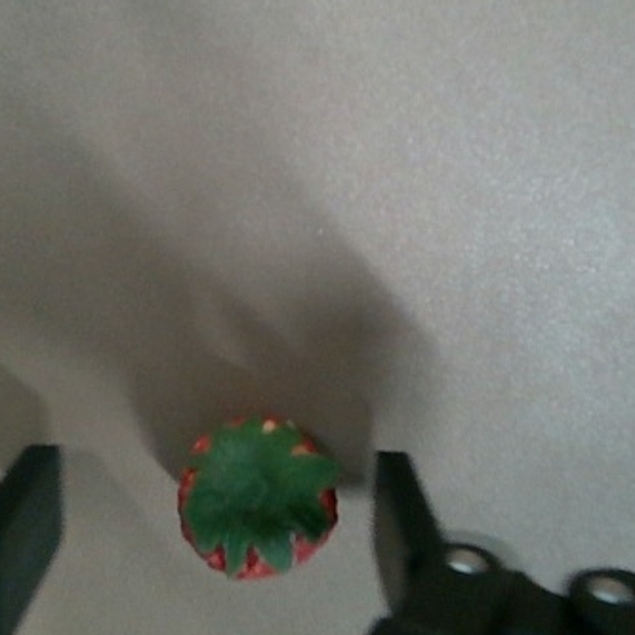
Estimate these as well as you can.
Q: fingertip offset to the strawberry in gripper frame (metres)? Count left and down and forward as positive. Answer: (-0.009, -0.010, -0.015)
